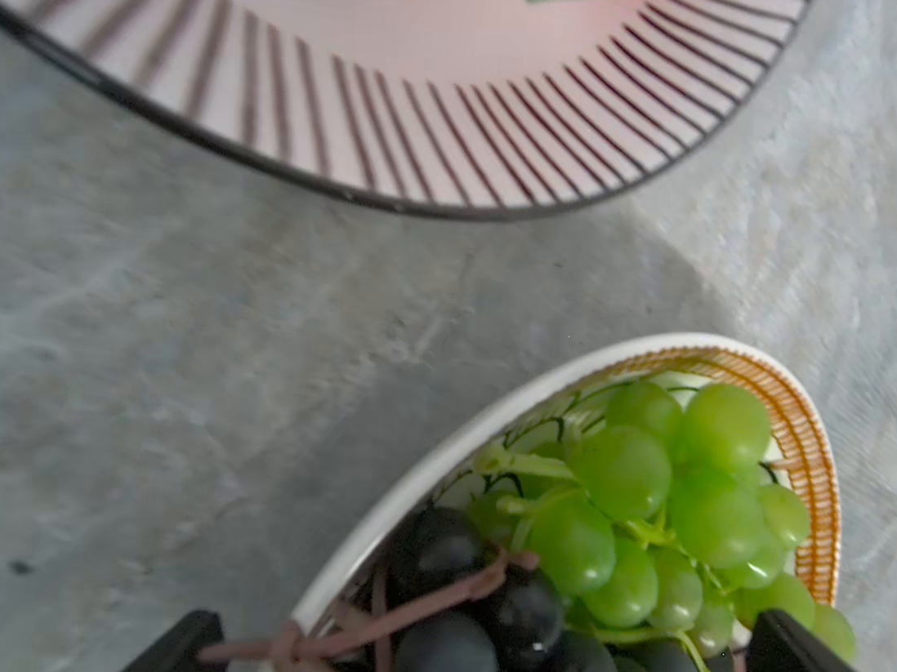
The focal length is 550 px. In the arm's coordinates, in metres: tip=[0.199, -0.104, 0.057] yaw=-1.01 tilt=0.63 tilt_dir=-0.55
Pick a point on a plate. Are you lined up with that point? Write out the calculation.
Plate: at (319, 28)
Spot straight below the gripper: (384, 504)
Error right in the picture ≈ -0.015 m
Error up in the picture ≈ 0.095 m
Picture right, in the arm's axes = (cos(yaw), sin(yaw)) = (cos(-1.01), sin(-1.01)) = (0.532, -0.847)
Picture up, in the arm's axes = (-sin(yaw), cos(yaw)) = (0.847, 0.532)
Move = error right · picture right + error up · picture up = -0.015 · (0.532, -0.847) + 0.095 · (0.847, 0.532) = (0.072, 0.063) m
Goal = tip + move = (0.199, -0.104) + (0.072, 0.063) = (0.271, -0.041) m
Length of the move = √(0.072² + 0.063²) = 0.096 m
Lined up (within 0.02 m)? 0.096 ≥ 0.02, so no
